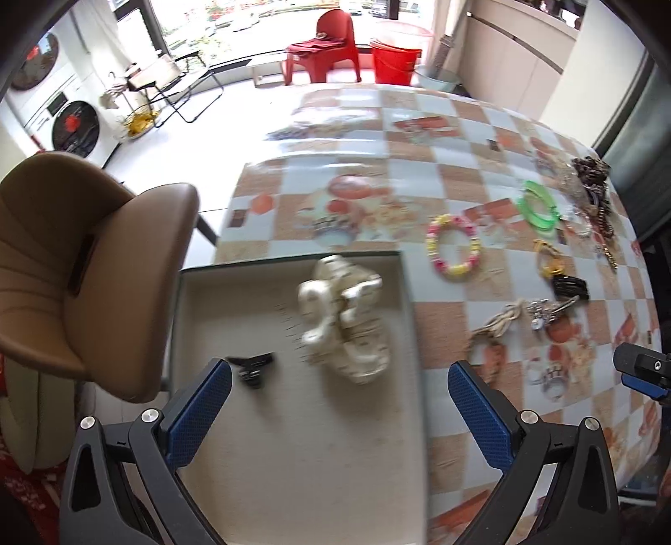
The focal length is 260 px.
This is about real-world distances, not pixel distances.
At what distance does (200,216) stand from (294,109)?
371mm

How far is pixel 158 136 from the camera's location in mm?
1278

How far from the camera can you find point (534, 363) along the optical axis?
0.207 m

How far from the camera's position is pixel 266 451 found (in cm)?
18.6

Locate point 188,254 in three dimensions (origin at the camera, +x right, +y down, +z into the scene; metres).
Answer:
(-0.601, -0.128, 0.909)

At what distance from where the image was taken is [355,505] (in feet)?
0.549

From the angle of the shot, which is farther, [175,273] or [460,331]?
[175,273]

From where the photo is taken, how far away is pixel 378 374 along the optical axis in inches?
7.58

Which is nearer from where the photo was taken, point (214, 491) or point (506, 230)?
point (214, 491)

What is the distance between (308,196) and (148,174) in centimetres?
150.7

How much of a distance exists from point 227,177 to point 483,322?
3.934ft

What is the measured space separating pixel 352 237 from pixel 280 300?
3.85 inches

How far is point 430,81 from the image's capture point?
1.210 meters

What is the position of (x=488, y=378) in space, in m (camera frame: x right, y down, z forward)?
(0.144, 0.088, 0.207)

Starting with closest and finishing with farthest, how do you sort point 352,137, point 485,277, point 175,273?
point 485,277 < point 352,137 < point 175,273

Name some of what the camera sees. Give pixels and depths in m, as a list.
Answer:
- shallow box [289, 461]: 0.183 m
- small black clip [251, 369]: 0.203 m

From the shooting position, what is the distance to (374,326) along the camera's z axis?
20.2 centimetres

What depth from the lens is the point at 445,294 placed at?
239 mm
